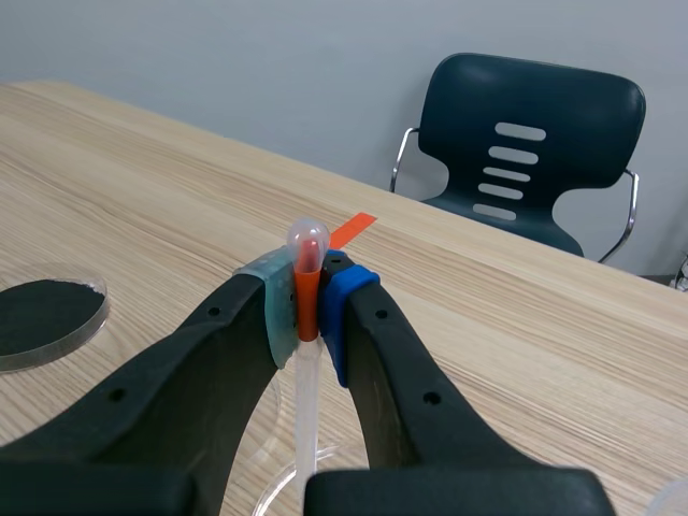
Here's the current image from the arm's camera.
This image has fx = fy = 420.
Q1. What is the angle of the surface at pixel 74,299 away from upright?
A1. ~88°

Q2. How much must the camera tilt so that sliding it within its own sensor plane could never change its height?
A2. ~55°

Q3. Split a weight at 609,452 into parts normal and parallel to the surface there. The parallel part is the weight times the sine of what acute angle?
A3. ~0°

